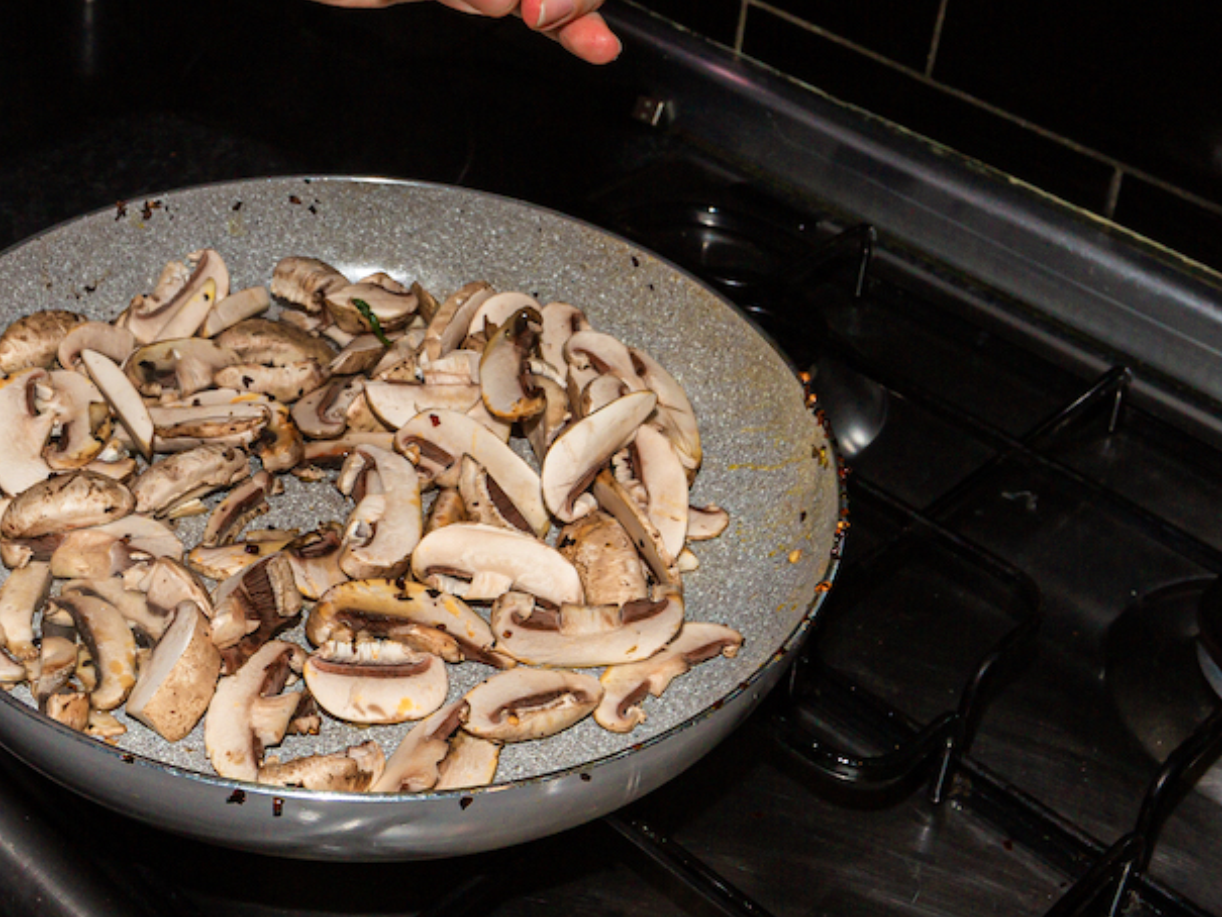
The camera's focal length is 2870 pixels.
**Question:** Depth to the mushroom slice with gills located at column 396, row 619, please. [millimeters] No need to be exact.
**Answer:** 812

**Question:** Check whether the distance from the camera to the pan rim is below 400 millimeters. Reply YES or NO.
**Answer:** NO

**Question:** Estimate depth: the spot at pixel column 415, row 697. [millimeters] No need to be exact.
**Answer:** 785

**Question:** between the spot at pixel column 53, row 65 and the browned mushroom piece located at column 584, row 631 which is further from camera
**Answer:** spot at pixel column 53, row 65

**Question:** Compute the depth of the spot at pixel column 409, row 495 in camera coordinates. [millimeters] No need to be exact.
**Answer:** 852

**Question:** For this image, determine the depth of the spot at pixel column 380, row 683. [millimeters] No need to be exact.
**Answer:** 788

